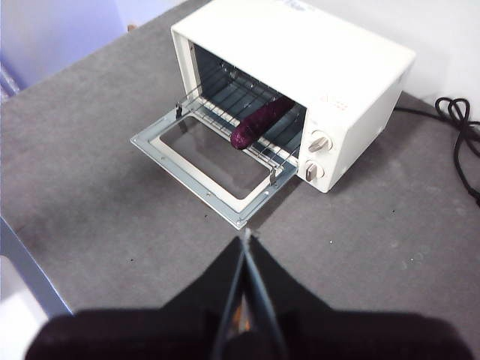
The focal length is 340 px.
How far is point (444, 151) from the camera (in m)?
0.679
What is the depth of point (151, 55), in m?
0.855
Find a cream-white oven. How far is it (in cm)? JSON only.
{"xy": [330, 52], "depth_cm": 53.4}
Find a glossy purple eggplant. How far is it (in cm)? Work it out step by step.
Pixel: (259, 122)
Edge pixels: (253, 112), (268, 130)
Size in the image = sqrt((268 - 253)^2 + (130 - 112)^2) = 23 px
Physical size ≈ 4.1 cm
Depth = focal length * physical size / size in the image = 340 * 4.1 / 23 = 60.6 cm
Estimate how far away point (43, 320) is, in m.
0.521
